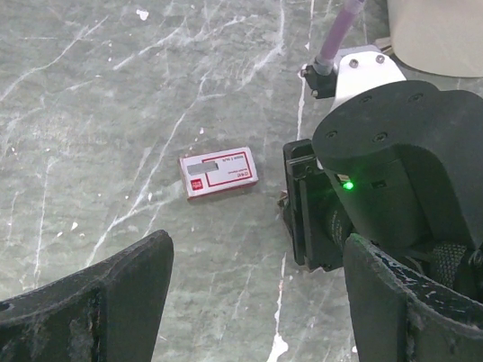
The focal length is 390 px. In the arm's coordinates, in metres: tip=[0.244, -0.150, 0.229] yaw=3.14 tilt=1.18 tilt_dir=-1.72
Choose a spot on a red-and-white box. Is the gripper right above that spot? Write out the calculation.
Red-and-white box: pixel (221, 170)
Going straight down, the gripper lands at: (185, 276)
Gap right in the image: about 0.025 m
Gap up in the image: about 0.098 m
Image right, in the arm's axes = (cos(yaw), sin(yaw)) = (cos(3.14), sin(3.14)) = (-1.000, 0.002)
Image up, in the arm's axes = (-sin(yaw), cos(yaw)) = (-0.002, -1.000)
Move = gap right * image right + gap up * image up = 0.025 * (-1.000, 0.002) + 0.098 * (-0.002, -1.000) = (-0.025, -0.098) m
New position = tip + move = (0.244, -0.150) + (-0.025, -0.098) = (0.219, -0.248) m
Length of the move = sqrt((-0.025)^2 + (-0.098)^2) = 0.101 m
Lined up (within 0.02 m)? 0.101 >= 0.02, so no
